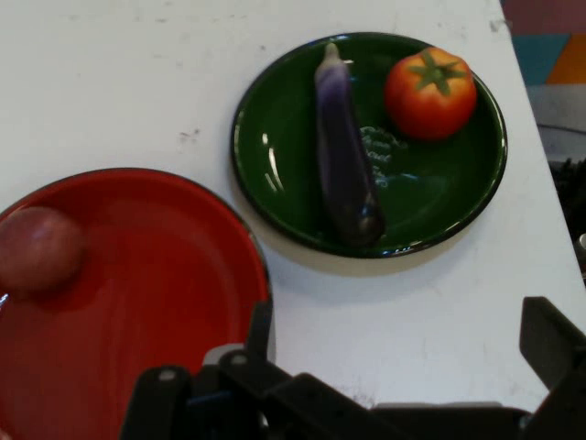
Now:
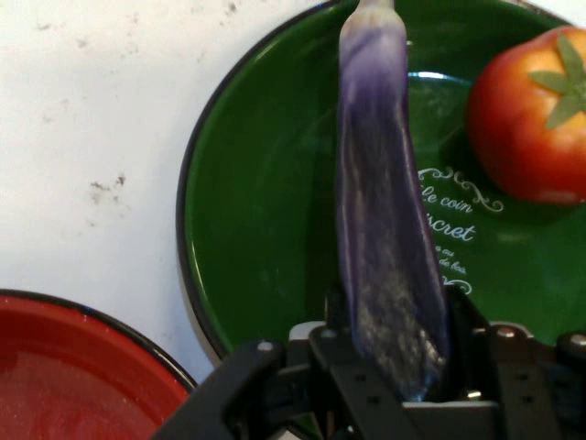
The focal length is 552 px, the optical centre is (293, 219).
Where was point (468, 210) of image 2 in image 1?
[388, 146]
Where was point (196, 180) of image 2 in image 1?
[239, 125]
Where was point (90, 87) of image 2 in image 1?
[181, 86]
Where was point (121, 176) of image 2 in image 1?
[197, 130]
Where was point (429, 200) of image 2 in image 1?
[367, 142]
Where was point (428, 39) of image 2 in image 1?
[369, 60]
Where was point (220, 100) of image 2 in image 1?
[253, 87]
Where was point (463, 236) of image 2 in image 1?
[385, 159]
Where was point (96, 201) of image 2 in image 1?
[182, 141]
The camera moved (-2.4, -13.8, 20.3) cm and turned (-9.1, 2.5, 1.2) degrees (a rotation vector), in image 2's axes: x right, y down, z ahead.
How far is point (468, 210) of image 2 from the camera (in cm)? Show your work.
Match in image 1: (388, 146)
Lens distortion: small
With the camera's turn undone = (388, 146) rotated by (9.1, -2.5, -1.2) degrees = (364, 53)
Shift in y = 53 - 210 = -157 px
Pixels from centre = 53 - 219 = -166 px
Depth = (focal length · move down - pixels from centre · move ahead) / shift = (552 · (-13.8) - (-166) · 20.3) / (-157) = (-7617.6 - (-3369.8)) / (-157) = -4247.8 / (-157) = 27.1 cm
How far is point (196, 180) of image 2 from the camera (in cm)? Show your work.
Match in image 1: (239, 125)
Lens distortion: small
With the camera's turn undone = (239, 125) rotated by (9.1, -2.5, -1.2) degrees = (209, 32)
Shift in y = 32 - 180 = -148 px
Pixels from centre = 32 - 219 = -187 px
Depth = (focal length · move down - pixels from centre · move ahead) / shift = (552 · (-13.8) - (-187) · 20.3) / (-148) = (-7617.6 - (-3796.1)) / (-148) = -3821.5 / (-148) = 25.8 cm
